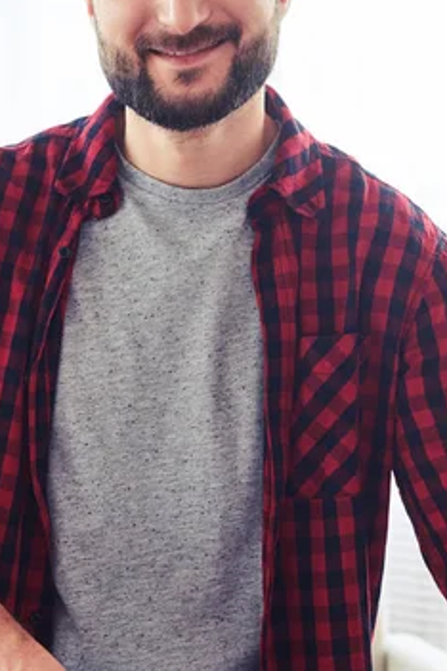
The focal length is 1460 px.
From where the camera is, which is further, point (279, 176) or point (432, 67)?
point (432, 67)

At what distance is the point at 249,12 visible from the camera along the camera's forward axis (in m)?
1.30

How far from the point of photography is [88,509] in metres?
1.29

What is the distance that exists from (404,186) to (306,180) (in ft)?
7.32

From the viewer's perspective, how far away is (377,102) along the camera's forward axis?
11.7ft

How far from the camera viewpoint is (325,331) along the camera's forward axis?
1.33 m

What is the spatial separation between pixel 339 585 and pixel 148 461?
20cm

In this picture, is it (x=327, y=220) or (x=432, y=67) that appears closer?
(x=327, y=220)

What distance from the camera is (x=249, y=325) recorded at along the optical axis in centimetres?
134

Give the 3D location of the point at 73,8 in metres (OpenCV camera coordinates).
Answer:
(-0.41, -0.89, 4.02)

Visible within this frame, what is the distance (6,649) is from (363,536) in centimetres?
37

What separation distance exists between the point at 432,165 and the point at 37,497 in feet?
7.84

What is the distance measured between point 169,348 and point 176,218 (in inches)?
5.1

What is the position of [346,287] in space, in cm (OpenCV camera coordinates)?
(11, -4, 134)

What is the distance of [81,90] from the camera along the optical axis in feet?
13.2

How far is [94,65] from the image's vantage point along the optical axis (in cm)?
399

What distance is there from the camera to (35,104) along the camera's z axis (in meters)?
4.11

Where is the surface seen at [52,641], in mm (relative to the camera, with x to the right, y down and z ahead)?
(-157, 280, 1320)

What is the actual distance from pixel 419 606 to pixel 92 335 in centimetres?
248

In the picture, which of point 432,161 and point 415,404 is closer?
point 415,404

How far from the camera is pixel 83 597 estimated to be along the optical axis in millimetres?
1288
